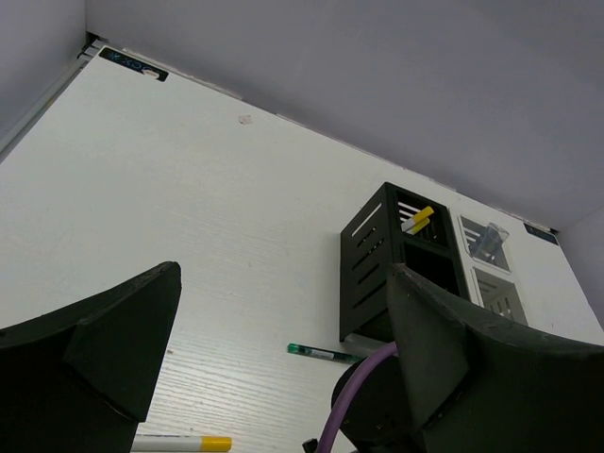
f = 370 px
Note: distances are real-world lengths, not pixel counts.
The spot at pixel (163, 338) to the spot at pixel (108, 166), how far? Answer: 44.0 centimeters
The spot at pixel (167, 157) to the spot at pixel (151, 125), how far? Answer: 6.6 centimeters
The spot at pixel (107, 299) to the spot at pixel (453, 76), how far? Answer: 74.0 centimeters
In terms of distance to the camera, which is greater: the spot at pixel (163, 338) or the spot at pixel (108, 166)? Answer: the spot at pixel (108, 166)
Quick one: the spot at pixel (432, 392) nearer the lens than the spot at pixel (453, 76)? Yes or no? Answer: yes
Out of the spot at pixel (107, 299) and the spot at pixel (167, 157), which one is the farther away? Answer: the spot at pixel (167, 157)
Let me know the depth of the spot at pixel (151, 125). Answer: 57.2 centimeters
